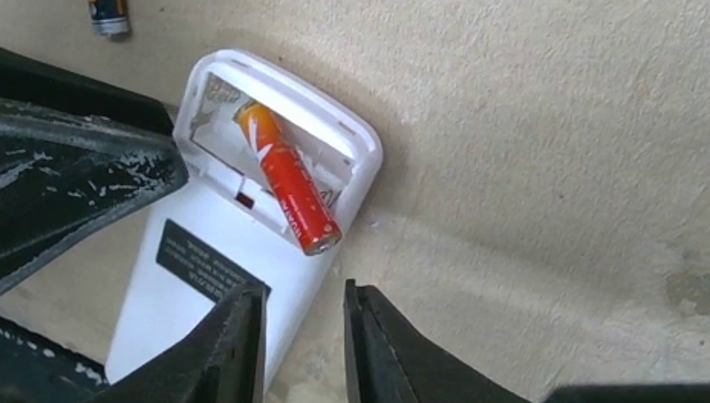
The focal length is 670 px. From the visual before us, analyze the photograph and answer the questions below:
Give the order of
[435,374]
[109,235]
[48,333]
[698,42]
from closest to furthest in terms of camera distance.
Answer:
[435,374], [698,42], [109,235], [48,333]

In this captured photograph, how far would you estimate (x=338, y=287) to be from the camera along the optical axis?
0.633 ft

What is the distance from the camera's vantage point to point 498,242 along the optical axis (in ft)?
0.550

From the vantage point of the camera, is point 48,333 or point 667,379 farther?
point 48,333

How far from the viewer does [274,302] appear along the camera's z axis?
0.182 metres

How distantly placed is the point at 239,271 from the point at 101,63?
0.263 ft

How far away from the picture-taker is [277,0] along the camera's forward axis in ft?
0.553

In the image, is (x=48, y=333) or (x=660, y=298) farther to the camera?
(x=48, y=333)

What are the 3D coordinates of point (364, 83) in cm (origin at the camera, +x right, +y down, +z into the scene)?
(0.2, -3.0, 16.7)

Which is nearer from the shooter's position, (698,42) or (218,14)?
(698,42)

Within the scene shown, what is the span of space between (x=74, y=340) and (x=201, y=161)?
4.94 inches

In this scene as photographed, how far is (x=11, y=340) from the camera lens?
273 millimetres

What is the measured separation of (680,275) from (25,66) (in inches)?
6.39

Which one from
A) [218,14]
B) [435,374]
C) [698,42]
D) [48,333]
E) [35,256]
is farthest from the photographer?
[48,333]

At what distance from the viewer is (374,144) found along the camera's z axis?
0.539 ft

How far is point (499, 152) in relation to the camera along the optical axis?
0.522 ft

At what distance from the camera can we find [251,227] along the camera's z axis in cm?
17.6

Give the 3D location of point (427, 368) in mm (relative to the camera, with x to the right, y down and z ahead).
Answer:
(10, 23, 94)

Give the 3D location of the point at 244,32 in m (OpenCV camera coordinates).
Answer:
(-0.030, -0.045, 0.176)

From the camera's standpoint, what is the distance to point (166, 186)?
0.161 metres

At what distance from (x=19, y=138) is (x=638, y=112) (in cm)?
13.3
